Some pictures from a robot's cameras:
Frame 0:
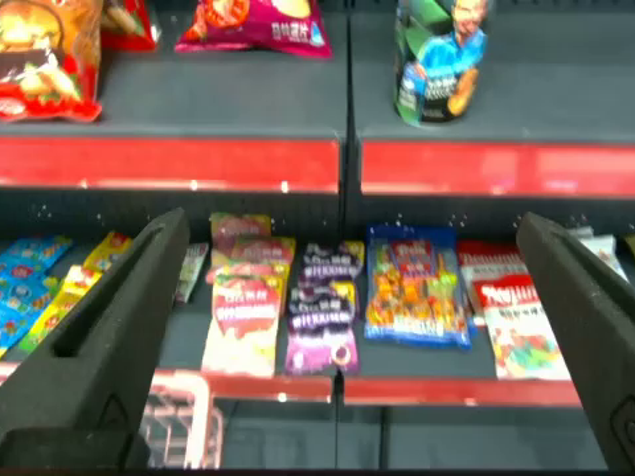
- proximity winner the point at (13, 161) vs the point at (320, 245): The point at (13, 161)
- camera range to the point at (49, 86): 14 inches
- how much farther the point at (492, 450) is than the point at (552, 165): 24 inches
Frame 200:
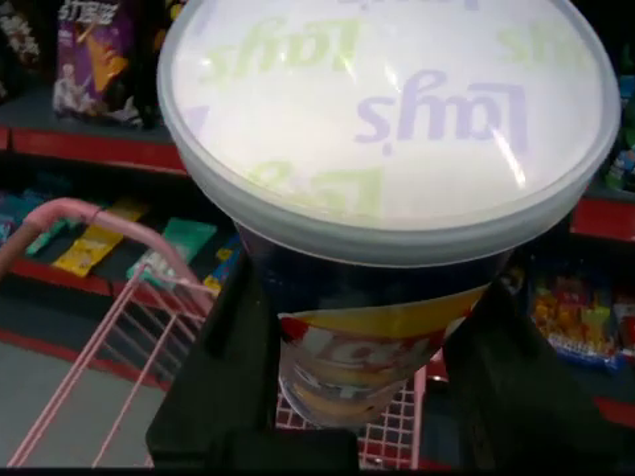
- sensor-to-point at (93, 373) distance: 56 inches
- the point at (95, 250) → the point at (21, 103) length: 15 inches
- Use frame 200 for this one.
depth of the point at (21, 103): 33 inches
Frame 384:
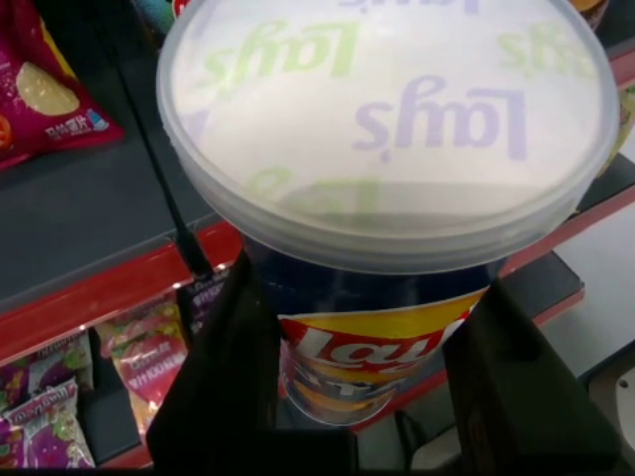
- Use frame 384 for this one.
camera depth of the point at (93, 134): 17 inches
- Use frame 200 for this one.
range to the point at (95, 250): 42 inches
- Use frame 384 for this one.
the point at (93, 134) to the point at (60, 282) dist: 6 inches
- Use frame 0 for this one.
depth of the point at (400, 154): 13 inches
